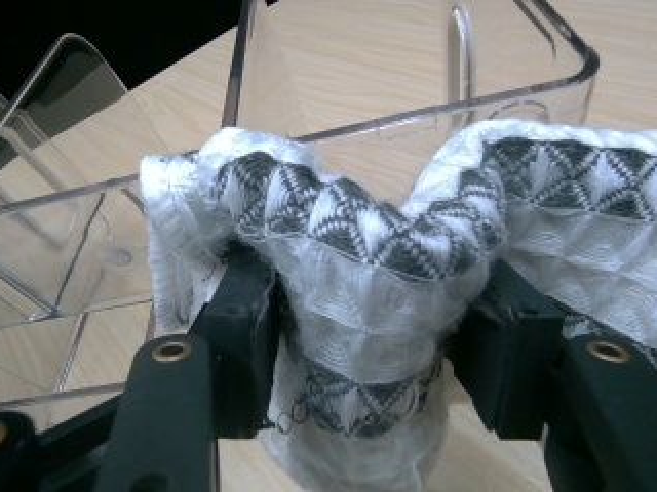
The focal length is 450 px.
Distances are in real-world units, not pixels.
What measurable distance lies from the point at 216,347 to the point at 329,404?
0.084 feet

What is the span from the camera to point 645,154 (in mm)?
78

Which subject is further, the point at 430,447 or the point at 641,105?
the point at 641,105

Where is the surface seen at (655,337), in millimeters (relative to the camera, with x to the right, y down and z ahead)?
(65, 18, 90)

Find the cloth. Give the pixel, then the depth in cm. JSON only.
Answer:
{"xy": [380, 255], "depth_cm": 6.5}

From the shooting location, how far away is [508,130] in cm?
8.0

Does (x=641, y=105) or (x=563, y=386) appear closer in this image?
(x=563, y=386)

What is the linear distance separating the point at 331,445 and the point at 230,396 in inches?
1.05

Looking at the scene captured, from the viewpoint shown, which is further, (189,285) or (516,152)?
(189,285)

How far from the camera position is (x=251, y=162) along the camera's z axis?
0.248 ft

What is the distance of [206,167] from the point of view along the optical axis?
3.09 inches

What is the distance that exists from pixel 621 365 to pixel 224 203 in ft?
0.219

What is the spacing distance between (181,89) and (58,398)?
322mm

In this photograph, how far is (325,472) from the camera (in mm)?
89

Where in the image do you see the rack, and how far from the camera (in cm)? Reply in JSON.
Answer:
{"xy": [350, 62], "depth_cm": 40.9}

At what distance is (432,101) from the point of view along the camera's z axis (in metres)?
0.341

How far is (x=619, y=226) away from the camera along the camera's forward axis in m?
0.081

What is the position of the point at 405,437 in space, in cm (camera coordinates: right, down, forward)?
(1.5, 3.6, 8.4)

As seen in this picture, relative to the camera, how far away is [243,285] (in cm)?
7.7
